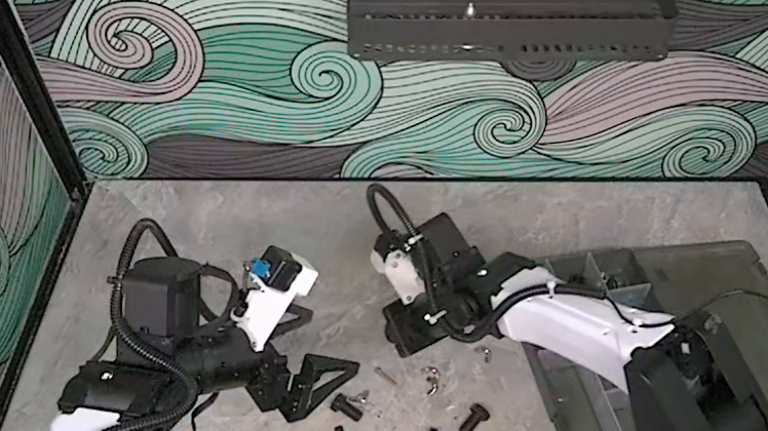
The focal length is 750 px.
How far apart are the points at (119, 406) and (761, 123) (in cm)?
106.4
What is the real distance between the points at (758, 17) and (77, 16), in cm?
95.7
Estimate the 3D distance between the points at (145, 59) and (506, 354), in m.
0.679
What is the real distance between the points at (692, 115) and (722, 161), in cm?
12.9
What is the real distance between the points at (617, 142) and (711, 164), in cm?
17.2
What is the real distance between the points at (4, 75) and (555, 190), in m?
0.857
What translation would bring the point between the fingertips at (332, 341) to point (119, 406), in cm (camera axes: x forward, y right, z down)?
-22.3, -14.0, 2.0
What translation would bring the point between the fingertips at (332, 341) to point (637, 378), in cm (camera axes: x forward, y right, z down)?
-22.1, 24.9, -0.1
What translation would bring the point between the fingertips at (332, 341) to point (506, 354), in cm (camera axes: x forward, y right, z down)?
25.0, 21.9, 5.1
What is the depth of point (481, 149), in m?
1.233
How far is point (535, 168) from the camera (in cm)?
126.3
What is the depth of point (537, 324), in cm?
68.7
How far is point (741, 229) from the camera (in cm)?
118.6
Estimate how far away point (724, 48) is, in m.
1.089
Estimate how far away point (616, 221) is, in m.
1.185
